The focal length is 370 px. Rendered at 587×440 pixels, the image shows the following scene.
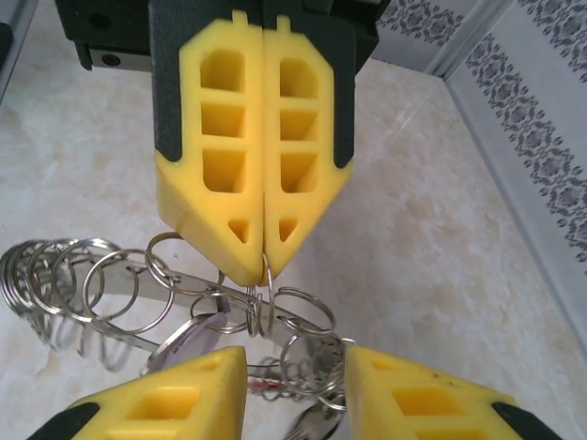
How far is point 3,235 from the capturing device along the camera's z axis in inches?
12.31

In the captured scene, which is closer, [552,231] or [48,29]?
[48,29]

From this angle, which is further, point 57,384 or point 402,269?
point 402,269

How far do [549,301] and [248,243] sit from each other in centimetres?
58.9

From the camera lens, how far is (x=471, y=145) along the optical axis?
675mm

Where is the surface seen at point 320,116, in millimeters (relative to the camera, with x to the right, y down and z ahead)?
(7, -27, 97)

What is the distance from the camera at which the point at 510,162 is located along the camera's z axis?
660 mm

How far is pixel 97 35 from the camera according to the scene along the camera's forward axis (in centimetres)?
11.5

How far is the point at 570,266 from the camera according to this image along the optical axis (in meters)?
0.55

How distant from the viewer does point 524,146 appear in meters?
0.64

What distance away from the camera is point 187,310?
33.4 cm

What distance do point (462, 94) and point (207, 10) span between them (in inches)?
31.91

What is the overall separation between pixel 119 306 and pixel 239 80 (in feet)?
0.93

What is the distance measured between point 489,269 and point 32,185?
0.56 m

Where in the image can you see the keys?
(308, 430)

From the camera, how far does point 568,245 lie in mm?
558

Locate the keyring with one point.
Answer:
[88, 288]

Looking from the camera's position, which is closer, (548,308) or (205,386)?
(205,386)

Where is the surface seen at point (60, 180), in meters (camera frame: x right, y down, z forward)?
(-0.226, -0.038, 0.356)
